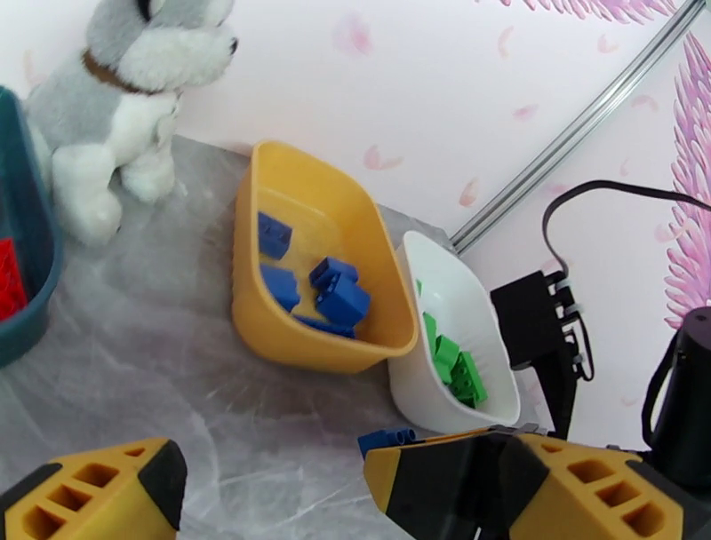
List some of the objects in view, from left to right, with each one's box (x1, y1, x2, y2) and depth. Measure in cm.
1. gray plush dog: [25, 0, 237, 245], 18.5 cm
2. yellow plastic bin: [233, 141, 419, 374], 45.8 cm
3. white plastic bin: [388, 231, 520, 434], 51.4 cm
4. green toy brick: [423, 312, 437, 360], 41.2 cm
5. green toy brick: [433, 361, 452, 385], 39.7 cm
6. green toy brick: [435, 335, 459, 370], 40.6 cm
7. green toy brick: [451, 352, 488, 405], 40.0 cm

